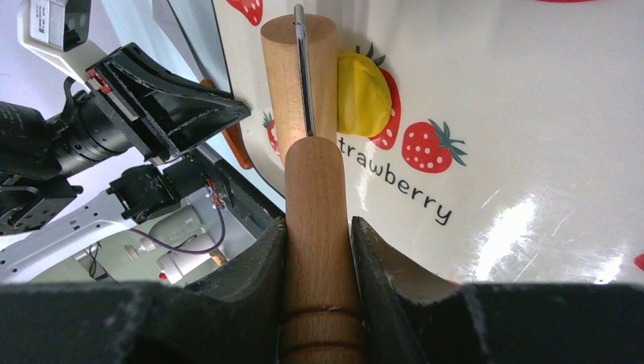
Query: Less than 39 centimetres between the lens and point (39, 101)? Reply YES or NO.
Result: NO
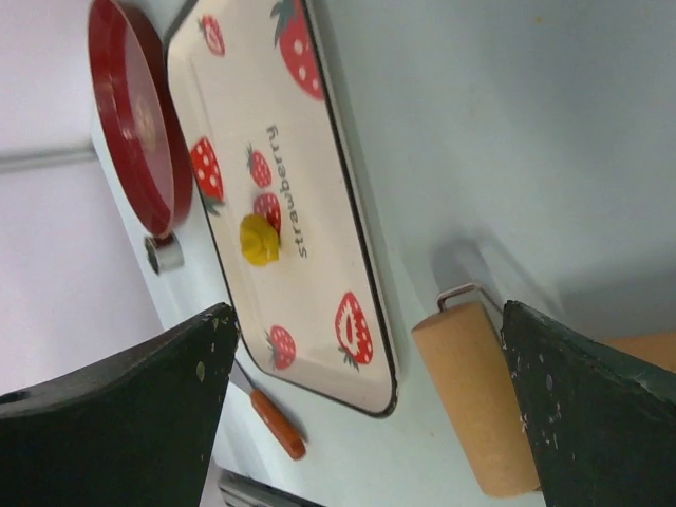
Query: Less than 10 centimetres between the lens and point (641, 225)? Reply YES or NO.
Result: NO
